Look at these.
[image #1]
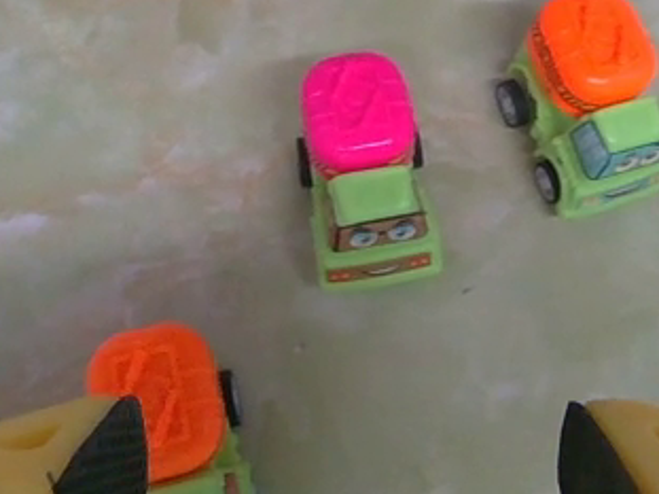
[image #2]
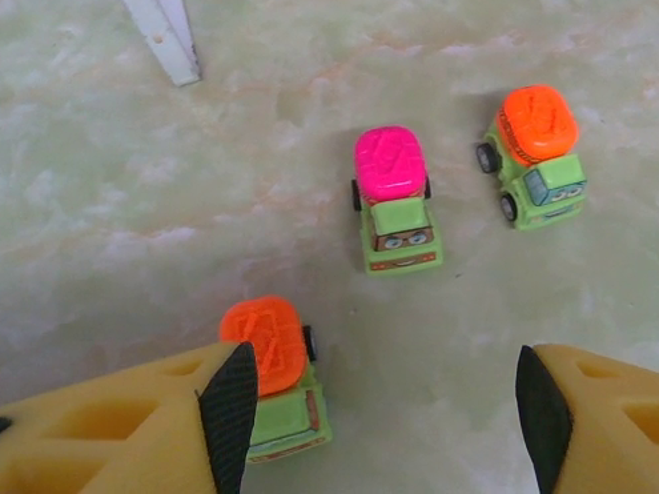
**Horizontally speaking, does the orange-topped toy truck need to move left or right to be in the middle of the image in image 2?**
left

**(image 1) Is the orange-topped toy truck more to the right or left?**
right

